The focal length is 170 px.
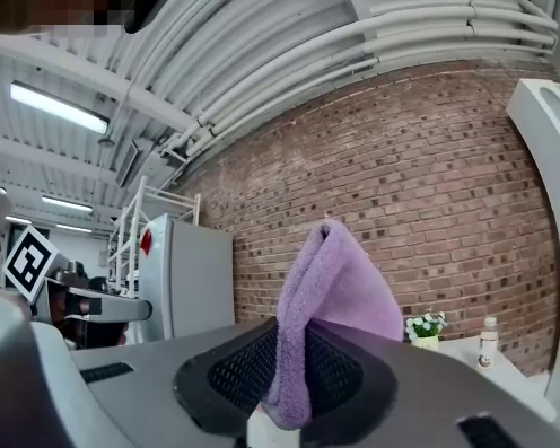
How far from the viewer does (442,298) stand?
0.567m

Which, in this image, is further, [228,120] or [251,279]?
[228,120]

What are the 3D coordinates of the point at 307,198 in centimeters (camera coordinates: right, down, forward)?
(17.8, -16.9, 109.1)

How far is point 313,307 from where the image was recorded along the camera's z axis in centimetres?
9.2

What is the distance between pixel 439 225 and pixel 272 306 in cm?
110.1

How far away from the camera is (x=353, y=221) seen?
0.899m

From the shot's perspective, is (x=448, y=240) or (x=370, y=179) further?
(x=370, y=179)

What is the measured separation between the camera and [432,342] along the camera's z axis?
1.469ft

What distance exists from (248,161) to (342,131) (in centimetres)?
83.3

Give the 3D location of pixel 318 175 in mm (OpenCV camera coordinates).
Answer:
(251, -319, 1079)

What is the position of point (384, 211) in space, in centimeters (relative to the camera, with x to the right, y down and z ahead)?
(55.5, -7.2, 81.6)

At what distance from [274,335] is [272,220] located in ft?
3.695

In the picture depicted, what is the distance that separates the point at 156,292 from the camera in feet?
2.662

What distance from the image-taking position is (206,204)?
5.742 ft

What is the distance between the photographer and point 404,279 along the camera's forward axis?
69.3cm

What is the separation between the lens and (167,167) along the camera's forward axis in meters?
1.979

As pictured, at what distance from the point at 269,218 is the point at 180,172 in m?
1.618

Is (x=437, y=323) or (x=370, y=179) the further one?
(x=370, y=179)

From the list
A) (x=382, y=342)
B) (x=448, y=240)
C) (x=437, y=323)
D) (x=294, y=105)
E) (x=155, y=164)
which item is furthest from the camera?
(x=155, y=164)

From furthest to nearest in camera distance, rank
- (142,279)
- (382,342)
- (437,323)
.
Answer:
1. (142,279)
2. (437,323)
3. (382,342)

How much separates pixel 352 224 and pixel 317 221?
0.213 meters

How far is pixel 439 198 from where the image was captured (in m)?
0.661

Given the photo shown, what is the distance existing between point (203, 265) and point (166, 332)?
45.7 centimetres
